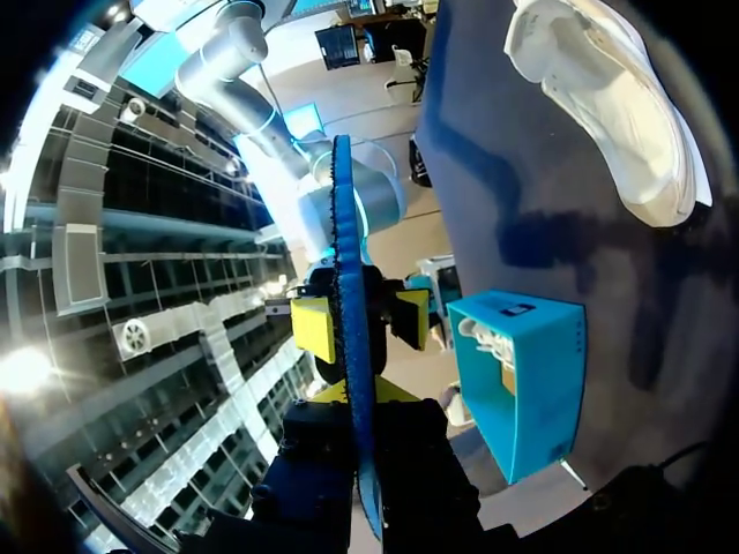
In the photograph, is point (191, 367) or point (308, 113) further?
point (191, 367)

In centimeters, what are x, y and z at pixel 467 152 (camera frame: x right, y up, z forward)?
(24.6, 32.0, 50.4)

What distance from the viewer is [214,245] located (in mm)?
5242

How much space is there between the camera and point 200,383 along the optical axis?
403.2cm

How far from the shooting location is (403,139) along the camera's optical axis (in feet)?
6.41

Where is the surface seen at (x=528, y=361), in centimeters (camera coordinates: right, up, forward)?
(20.9, -10.2, 25.6)

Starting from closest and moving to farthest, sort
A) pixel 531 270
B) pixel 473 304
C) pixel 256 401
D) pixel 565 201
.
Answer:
pixel 565 201 → pixel 531 270 → pixel 473 304 → pixel 256 401

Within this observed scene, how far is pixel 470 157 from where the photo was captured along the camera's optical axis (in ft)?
1.62

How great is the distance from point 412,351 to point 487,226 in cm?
226.1

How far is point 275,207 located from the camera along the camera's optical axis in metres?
1.80

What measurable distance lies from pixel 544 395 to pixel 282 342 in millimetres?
7034

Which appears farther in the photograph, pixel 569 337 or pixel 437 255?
pixel 437 255

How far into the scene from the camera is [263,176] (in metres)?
1.62

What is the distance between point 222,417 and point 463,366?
5.29 metres

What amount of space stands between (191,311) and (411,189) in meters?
4.52

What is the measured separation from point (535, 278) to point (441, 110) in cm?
50.4

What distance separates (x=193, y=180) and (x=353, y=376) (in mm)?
6608

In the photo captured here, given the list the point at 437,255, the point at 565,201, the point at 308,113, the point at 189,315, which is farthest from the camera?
the point at 189,315

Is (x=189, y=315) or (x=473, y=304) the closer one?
(x=473, y=304)

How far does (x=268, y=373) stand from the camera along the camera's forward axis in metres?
5.57

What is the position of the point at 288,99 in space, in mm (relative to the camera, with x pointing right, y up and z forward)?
(-817, 1902, 1913)

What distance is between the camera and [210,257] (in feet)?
16.77

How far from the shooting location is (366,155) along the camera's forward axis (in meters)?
2.01
